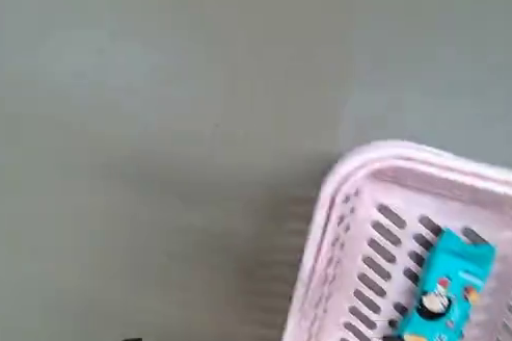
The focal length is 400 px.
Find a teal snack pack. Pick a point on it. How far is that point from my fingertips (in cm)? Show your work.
Where the fingertips would meet: at (267, 339), depth ≈ 15.6 cm
Teal snack pack: at (457, 268), depth ≈ 35.7 cm
Forward = object depth - fingertip depth = 35.7 - 15.6 = 20.1 cm
Right of the fingertips ≈ 15.9 cm
Down from the fingertips ≈ 0.8 cm
Distance = √(forward² + right² + down²) = √(20.1² + 15.9² + 0.8²) = 25.6 cm
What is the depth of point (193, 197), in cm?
43.8
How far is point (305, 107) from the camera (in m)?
0.404
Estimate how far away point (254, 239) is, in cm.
42.8
